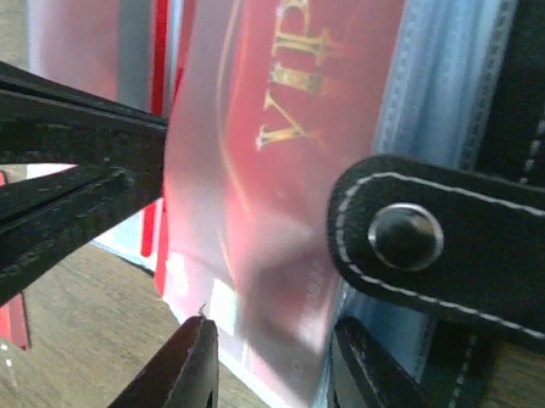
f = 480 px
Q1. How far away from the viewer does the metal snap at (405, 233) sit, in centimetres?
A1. roughly 6.5 centimetres

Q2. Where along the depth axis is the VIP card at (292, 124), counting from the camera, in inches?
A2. roughly 3.5 inches

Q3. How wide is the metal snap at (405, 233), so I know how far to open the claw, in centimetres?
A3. roughly 1.0 centimetres

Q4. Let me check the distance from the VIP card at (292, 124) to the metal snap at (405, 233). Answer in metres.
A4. roughly 0.032 metres

